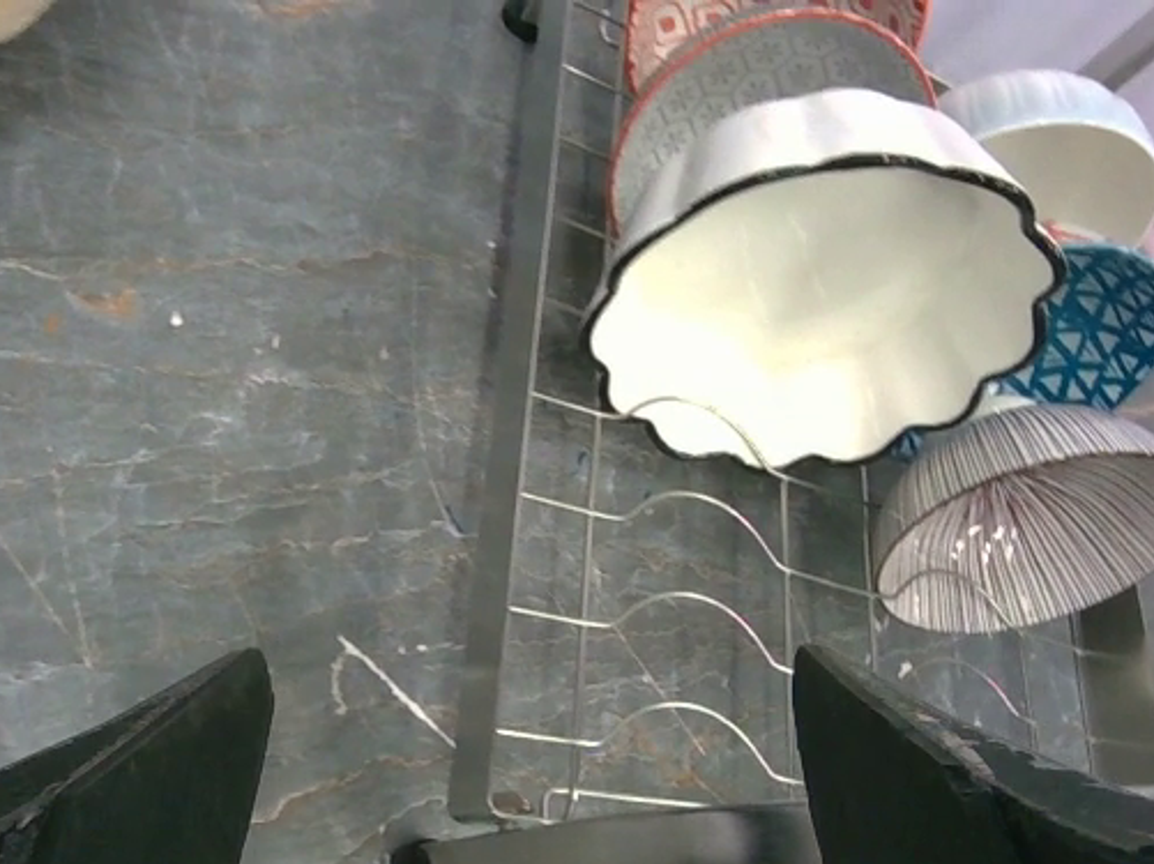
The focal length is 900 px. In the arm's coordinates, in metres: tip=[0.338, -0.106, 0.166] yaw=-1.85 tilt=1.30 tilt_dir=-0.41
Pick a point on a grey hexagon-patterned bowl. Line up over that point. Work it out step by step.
Grey hexagon-patterned bowl: at (765, 56)
Going straight down, the gripper lands at: (320, 786)
Offset right in the picture: about 0.098 m
Offset up in the picture: about 0.226 m
Picture right, in the arm's axes = (cos(yaw), sin(yaw)) = (cos(-1.85), sin(-1.85)) = (-0.276, -0.961)
Picture up, in the arm's axes = (-sin(yaw), cos(yaw)) = (0.961, -0.276)
Move = offset right * picture right + offset up * picture up = 0.098 * (-0.276, -0.961) + 0.226 * (0.961, -0.276) = (0.190, -0.157) m
New position = tip + move = (0.338, -0.106) + (0.190, -0.157) = (0.528, -0.263) m
Length of the move = sqrt(0.190^2 + (-0.157)^2) = 0.246 m
Already lined up (within 0.02 m)? 0.246 >= 0.02, so no
